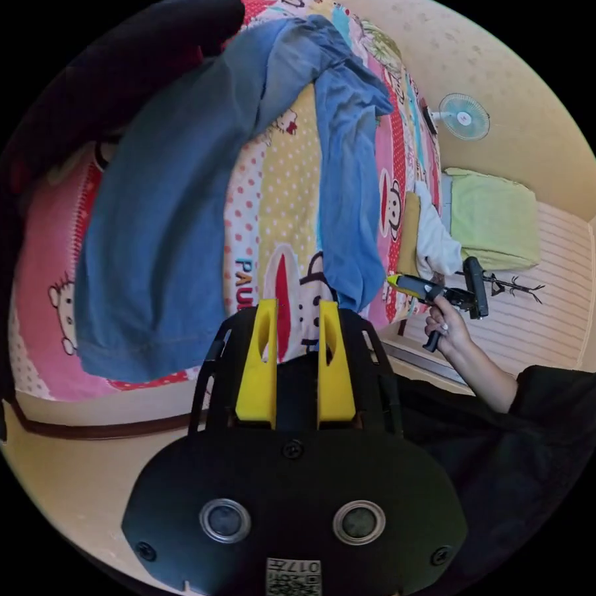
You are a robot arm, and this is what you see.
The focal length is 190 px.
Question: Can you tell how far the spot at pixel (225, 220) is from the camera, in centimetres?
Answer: Roughly 23.8 cm.

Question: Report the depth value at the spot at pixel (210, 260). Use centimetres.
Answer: Roughly 22.9 cm.

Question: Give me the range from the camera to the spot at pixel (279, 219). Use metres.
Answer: Roughly 0.294 m.

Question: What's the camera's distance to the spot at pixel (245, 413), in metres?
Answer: Roughly 0.060 m.

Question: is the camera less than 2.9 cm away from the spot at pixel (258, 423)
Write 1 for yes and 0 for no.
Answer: 0

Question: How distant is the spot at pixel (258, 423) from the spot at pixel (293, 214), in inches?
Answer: Roughly 12.6 in.

